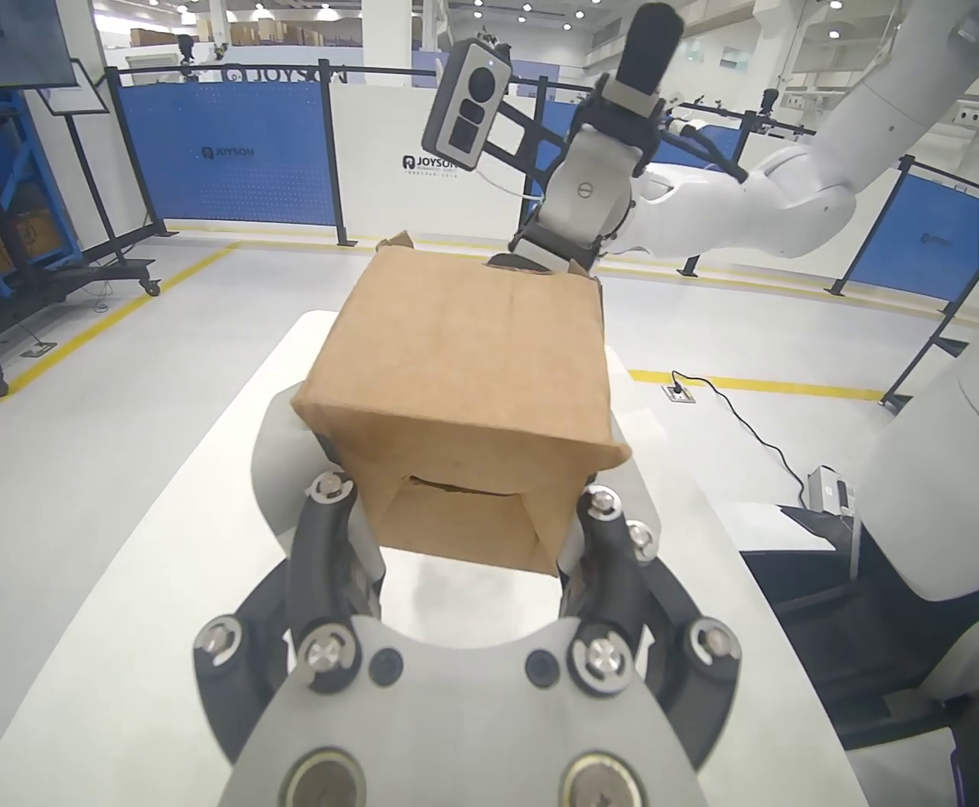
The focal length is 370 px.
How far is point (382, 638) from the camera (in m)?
0.061
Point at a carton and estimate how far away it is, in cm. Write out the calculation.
Pixel: (467, 360)
Opposite edges: (305, 381), (613, 433)
Size in pixels = √((613 - 305)² + (433 - 381)²) = 312 px
Real size ≈ 7.6 cm
Depth = focal length × real size / size in pixels = 370 × 7.6 / 312 = 9.0 cm
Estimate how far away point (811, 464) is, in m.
1.393
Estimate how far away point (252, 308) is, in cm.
197.6
